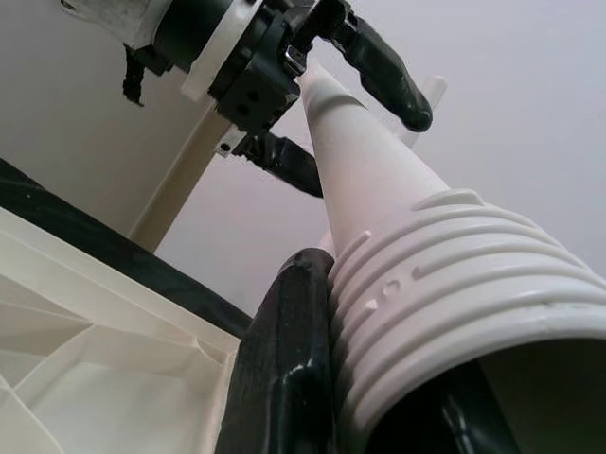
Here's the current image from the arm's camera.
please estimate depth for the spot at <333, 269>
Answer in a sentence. Its depth is about 7.5 cm.
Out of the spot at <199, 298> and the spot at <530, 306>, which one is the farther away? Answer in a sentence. My answer is the spot at <199, 298>.
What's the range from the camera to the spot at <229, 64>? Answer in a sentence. It's 15.3 cm away.
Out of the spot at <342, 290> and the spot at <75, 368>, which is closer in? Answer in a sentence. The spot at <342, 290> is nearer the lens.
